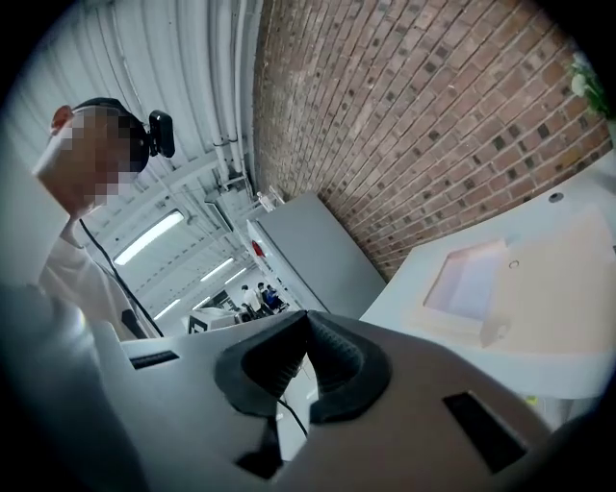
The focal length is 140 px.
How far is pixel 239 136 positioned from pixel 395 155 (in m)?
1.50

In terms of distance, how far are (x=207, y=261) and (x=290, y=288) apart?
3.91 metres

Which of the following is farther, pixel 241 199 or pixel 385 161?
pixel 241 199

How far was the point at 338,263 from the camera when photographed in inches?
39.17

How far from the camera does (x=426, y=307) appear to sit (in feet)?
1.14

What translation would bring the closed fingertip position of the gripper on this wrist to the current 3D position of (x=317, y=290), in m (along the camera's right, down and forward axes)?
(0.059, 0.249, 0.785)

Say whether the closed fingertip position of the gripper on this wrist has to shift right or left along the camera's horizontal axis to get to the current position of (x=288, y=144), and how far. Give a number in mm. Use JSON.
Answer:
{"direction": "left", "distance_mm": 167}

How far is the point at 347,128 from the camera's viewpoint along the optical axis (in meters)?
0.65

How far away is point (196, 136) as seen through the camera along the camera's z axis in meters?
1.24

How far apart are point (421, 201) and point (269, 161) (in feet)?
5.02

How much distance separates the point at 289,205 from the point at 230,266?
392.5 centimetres

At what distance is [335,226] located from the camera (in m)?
1.08

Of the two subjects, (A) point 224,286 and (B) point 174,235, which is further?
(A) point 224,286

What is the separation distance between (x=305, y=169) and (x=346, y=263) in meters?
0.82

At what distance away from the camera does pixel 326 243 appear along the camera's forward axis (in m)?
1.02

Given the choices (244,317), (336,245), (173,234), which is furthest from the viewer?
(173,234)

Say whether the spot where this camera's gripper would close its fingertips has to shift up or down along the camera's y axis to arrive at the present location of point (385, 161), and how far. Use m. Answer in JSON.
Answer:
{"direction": "up", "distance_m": 0.455}

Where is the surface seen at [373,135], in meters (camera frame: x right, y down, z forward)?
(0.314, -0.522, 0.578)

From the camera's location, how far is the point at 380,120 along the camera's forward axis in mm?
507

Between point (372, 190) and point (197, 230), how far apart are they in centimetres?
342.2

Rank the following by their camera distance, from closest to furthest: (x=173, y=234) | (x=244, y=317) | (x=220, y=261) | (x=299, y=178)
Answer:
1. (x=244, y=317)
2. (x=299, y=178)
3. (x=173, y=234)
4. (x=220, y=261)

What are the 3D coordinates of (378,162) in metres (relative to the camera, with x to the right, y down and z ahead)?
(0.359, -0.411, 0.655)

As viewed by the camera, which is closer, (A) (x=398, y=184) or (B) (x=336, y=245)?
(A) (x=398, y=184)

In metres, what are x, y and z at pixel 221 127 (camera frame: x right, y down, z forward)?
(-0.890, -1.184, 1.130)

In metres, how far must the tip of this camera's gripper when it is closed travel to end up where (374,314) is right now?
0.57

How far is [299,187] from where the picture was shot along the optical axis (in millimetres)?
1365

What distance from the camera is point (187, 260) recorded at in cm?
294.8
